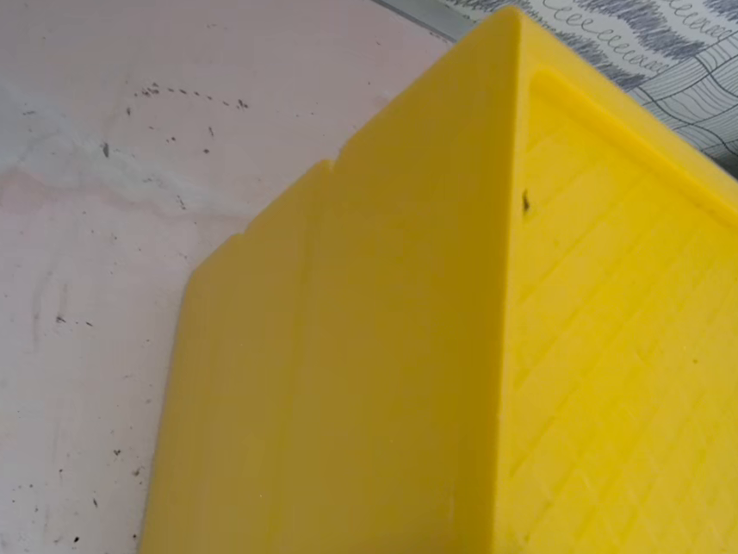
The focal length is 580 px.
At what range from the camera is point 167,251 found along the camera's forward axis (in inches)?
11.61

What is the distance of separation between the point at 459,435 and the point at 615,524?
3.8 centimetres

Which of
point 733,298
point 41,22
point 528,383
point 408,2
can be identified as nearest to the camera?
point 528,383

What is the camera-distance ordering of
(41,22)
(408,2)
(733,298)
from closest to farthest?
(733,298)
(41,22)
(408,2)

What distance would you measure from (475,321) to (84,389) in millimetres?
222

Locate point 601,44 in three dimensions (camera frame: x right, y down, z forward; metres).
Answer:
(0.182, -0.166, 0.449)

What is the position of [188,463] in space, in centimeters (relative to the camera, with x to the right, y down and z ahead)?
(-6.5, 6.5, 21.8)

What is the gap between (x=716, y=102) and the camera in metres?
0.498

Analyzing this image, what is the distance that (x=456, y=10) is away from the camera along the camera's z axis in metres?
0.434

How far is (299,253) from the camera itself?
171 mm

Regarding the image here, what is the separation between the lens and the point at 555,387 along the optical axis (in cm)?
9.8

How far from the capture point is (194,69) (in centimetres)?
32.7

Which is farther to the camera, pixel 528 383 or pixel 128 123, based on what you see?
pixel 128 123

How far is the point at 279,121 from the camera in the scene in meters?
0.344

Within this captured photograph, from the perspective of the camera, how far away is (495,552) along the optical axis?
0.076 m

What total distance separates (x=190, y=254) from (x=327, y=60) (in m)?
0.147

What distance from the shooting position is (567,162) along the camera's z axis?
116 mm

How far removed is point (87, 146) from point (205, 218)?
56mm

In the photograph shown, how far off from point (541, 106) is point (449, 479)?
0.071 meters

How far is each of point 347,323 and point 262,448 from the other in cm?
4.9

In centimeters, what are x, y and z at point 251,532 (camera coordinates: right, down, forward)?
(-3.0, 6.3, 15.0)

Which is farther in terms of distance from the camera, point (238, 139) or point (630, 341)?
point (238, 139)

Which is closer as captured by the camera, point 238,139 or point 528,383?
point 528,383
